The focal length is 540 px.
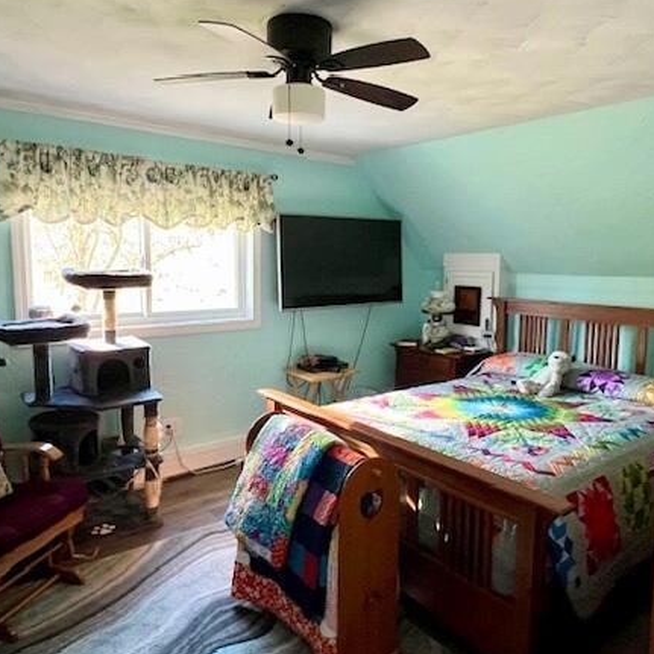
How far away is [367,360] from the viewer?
4744 mm

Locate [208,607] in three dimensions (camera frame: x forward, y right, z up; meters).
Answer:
(2.34, -0.50, -1.19)

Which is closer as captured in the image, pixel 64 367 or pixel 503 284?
pixel 64 367

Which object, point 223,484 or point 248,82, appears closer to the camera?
point 248,82

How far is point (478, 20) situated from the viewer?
1.85 metres

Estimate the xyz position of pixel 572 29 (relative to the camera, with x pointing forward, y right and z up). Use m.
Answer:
(1.89, 0.88, 1.06)

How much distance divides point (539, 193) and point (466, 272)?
110 cm

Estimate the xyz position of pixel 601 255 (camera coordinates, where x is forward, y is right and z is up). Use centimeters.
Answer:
(364, 188, 49)

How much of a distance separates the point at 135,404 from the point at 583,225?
118 inches

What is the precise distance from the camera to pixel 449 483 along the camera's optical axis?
1.96 metres

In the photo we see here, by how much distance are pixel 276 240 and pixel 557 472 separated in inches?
102

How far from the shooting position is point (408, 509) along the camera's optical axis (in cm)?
227

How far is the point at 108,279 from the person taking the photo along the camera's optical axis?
297 centimetres

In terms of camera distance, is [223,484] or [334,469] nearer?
[334,469]

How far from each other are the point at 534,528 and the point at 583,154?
2.32 m

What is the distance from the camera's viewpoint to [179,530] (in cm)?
300

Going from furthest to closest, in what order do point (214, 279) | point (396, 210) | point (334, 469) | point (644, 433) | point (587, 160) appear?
point (396, 210) → point (214, 279) → point (587, 160) → point (644, 433) → point (334, 469)

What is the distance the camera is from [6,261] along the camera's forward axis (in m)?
3.09

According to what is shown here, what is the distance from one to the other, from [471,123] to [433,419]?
1807mm

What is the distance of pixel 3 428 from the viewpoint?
3143mm

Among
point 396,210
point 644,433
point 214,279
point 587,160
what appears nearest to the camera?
point 644,433

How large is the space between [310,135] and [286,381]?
1826 millimetres

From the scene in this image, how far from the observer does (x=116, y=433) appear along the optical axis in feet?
11.4
